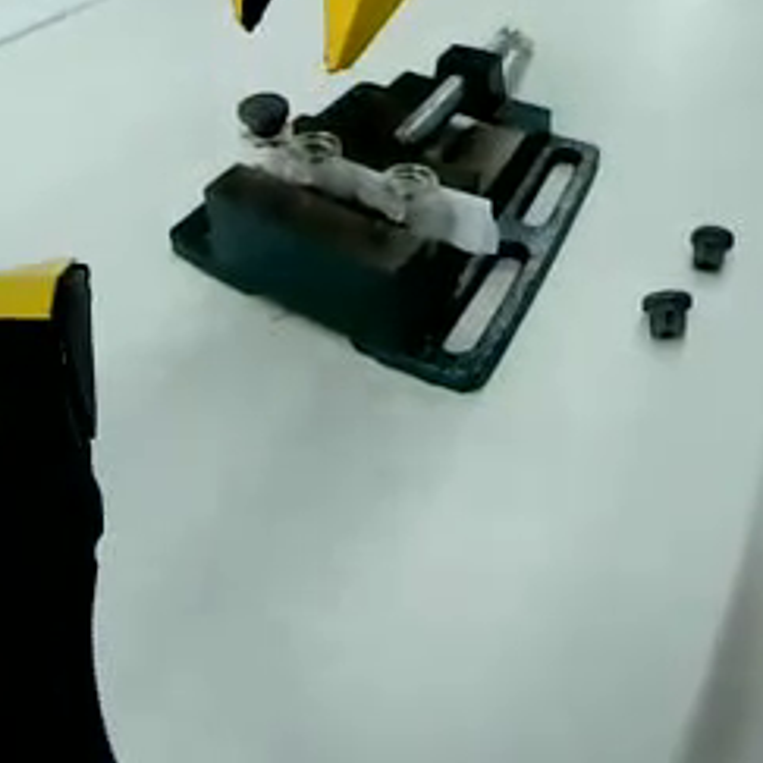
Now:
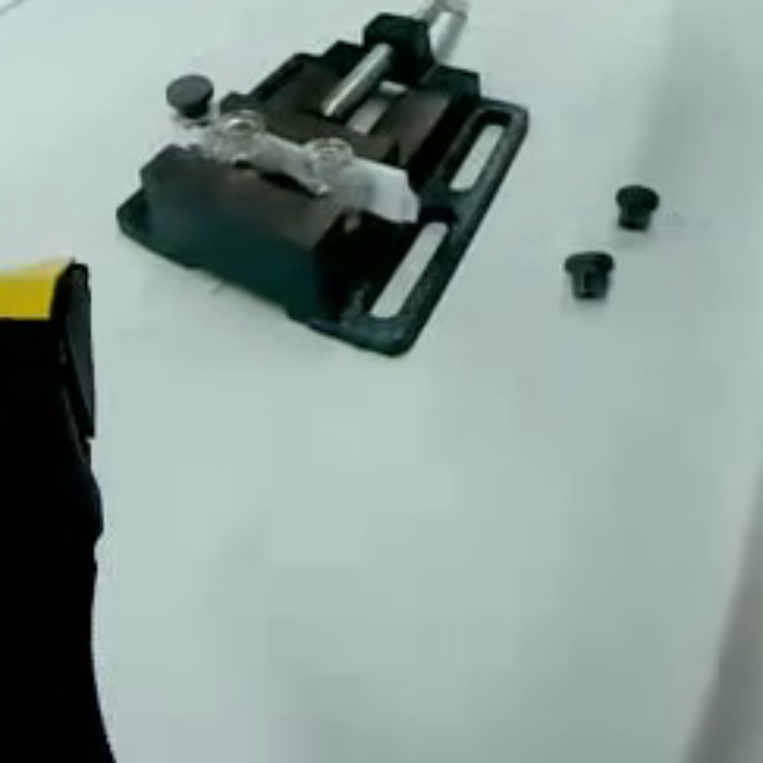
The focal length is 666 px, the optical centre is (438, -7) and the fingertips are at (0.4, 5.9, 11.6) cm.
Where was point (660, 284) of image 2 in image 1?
[737, 326]
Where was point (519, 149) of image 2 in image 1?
[591, 187]
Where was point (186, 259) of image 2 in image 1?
[248, 284]
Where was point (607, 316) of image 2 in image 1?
[685, 358]
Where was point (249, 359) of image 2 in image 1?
[313, 388]
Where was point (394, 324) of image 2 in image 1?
[468, 360]
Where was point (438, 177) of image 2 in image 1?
[510, 212]
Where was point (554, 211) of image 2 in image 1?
[624, 251]
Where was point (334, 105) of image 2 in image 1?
[408, 133]
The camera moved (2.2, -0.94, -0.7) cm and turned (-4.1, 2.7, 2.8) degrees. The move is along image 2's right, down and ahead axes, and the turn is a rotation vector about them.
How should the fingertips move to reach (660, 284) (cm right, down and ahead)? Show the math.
Match in image 1: (737, 326)
Lens distortion: too large to triangulate
Depth ~ 23.9 cm
Right of the camera ~ 8.9 cm
Down from the camera ~ 11.7 cm
Offset = (right, down, depth) - fingertips = (8.9, 11.7, 23.9) - (0.4, 5.9, 11.6) = (8.5, 5.8, 12.3) cm
Between the fingers? no
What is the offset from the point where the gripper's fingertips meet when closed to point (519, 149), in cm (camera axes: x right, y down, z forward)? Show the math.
Match in image 1: (591, 187)
Lens distortion: too large to triangulate
Depth ~ 32.1 cm
Right of the camera ~ 4.0 cm
Down from the camera ~ 7.7 cm
Offset = (right, down, depth) - fingertips = (4.0, 7.7, 32.1) - (0.4, 5.9, 11.6) = (3.6, 1.8, 20.5) cm
Between the fingers? no
